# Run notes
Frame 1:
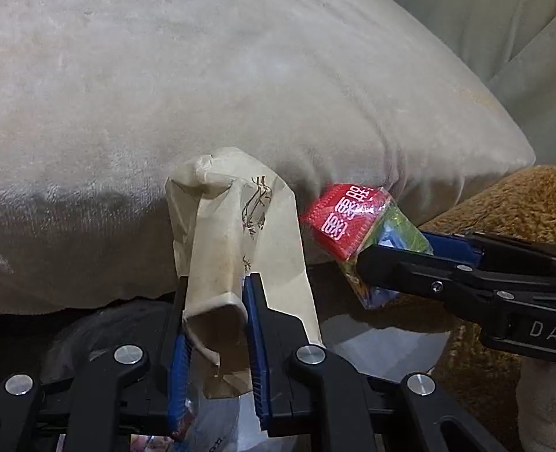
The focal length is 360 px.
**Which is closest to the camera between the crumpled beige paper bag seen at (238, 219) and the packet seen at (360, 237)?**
crumpled beige paper bag

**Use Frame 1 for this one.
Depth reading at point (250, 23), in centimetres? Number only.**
28.8

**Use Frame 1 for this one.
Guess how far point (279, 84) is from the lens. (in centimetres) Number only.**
26.1

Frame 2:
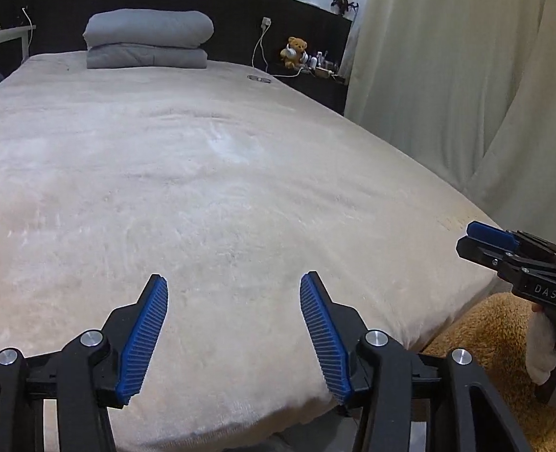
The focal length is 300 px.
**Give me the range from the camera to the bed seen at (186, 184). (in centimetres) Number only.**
46.1

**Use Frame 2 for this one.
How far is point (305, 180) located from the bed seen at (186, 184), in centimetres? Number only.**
24.2

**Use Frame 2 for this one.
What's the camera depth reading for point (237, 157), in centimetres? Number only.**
58.2

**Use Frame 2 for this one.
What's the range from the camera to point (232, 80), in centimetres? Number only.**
131.7

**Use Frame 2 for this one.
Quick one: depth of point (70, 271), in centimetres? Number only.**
27.4

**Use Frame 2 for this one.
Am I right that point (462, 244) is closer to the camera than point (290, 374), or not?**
yes

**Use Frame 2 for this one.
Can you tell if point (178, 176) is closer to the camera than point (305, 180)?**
yes

